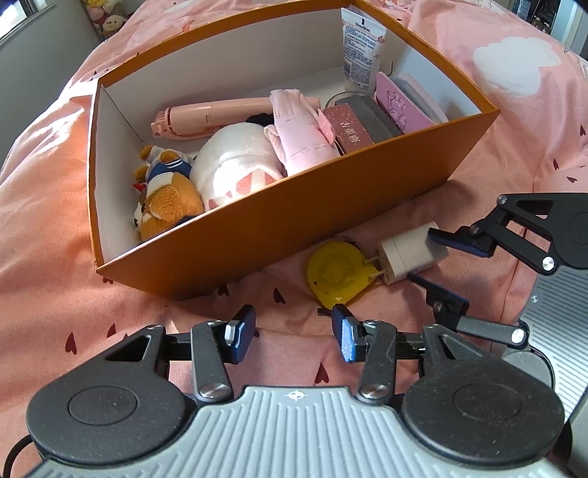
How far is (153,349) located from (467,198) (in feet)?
0.91

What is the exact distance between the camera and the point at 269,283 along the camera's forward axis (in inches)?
9.23

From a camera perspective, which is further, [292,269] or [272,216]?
[292,269]

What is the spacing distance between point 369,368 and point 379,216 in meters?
0.20

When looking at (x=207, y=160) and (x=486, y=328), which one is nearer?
(x=486, y=328)

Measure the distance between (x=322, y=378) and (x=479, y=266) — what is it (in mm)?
173

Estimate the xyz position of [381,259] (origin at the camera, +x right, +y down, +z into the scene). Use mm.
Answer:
(71, 11, 220)

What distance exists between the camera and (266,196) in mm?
135

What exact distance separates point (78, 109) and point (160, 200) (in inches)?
8.23

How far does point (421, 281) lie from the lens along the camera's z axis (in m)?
0.19

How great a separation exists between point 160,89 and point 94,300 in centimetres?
22.4

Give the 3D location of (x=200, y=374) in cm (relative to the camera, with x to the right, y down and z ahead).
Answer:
(-2.7, 3.6, 6.8)

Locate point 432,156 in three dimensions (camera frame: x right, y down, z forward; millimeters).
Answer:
(101, -66, 177)

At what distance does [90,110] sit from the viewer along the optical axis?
0.731ft

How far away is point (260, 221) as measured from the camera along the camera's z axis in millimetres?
157

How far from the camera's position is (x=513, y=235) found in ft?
0.41

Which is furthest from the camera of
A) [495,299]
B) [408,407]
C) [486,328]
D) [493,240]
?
[495,299]

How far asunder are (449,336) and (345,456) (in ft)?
0.21

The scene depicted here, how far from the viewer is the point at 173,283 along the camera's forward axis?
18.2cm

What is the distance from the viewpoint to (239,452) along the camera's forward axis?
0.135 ft

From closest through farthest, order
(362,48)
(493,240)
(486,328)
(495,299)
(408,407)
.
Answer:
(408,407)
(486,328)
(493,240)
(495,299)
(362,48)

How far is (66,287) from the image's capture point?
0.500ft

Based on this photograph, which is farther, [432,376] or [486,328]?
[486,328]
